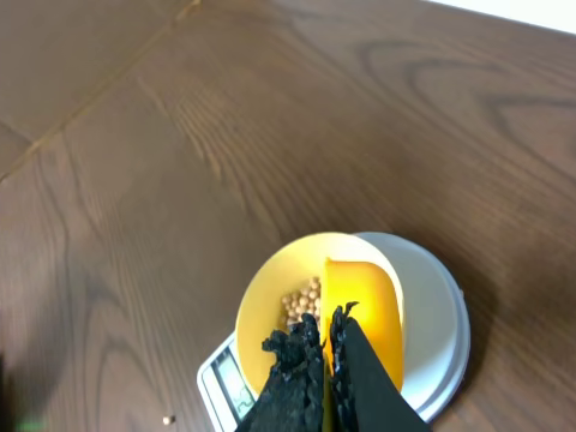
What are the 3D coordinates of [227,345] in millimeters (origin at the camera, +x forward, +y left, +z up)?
(346, 52, -113)

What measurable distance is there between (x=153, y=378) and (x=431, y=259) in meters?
0.295

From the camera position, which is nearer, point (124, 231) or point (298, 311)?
point (298, 311)

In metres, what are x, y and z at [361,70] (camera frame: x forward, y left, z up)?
(0.476, -0.092, 0.181)

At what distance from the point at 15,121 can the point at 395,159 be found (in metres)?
0.790

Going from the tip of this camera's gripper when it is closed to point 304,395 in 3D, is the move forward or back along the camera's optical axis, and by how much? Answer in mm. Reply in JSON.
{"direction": "back", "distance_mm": 28}

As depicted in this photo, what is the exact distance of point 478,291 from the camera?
28.3 centimetres

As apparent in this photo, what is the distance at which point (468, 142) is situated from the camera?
351 millimetres

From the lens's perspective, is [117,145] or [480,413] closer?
[480,413]

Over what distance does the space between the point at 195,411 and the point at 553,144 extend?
15.25 inches

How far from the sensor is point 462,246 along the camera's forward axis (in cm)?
30.6

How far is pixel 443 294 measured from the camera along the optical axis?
0.257 meters

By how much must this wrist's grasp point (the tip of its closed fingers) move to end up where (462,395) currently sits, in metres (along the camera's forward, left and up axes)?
(0.161, -0.112, -0.088)

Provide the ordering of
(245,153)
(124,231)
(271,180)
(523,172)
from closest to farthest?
(523,172) → (271,180) → (245,153) → (124,231)

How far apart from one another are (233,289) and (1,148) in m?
0.708

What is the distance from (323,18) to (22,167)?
0.682 meters

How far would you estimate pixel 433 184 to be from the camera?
34.8 centimetres

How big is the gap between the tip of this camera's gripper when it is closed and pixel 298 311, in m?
0.201

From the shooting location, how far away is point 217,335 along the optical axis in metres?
0.382

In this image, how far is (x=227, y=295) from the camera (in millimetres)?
401

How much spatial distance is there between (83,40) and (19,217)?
1.193ft

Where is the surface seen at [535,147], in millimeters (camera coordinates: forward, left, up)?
(317, -212, 59)

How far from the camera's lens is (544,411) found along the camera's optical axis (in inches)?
9.07

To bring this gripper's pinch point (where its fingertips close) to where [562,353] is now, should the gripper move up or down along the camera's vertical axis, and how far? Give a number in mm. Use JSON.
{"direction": "down", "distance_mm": 55}

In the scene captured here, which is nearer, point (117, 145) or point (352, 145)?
point (352, 145)

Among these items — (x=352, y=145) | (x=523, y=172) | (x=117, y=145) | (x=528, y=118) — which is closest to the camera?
(x=523, y=172)

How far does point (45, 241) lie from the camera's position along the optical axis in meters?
0.636
